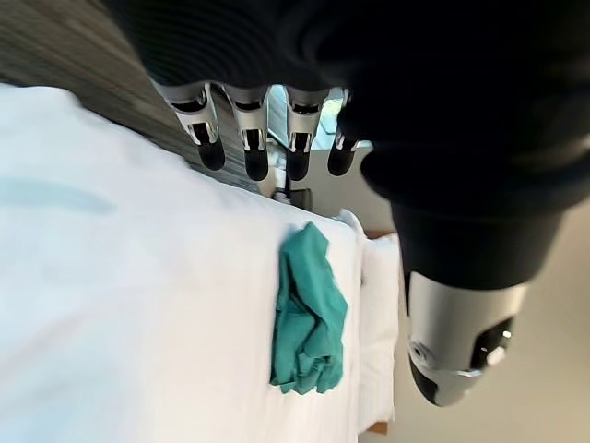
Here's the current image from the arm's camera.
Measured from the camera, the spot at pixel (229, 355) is 292 mm away.
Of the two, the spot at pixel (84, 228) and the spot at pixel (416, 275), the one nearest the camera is the spot at pixel (416, 275).
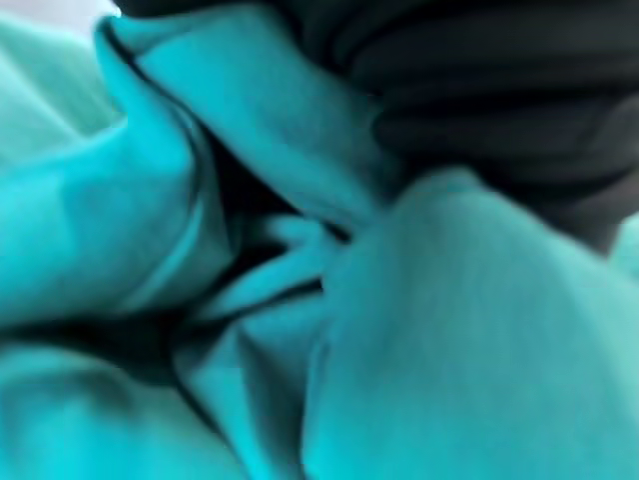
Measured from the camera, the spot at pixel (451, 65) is 52 mm away.
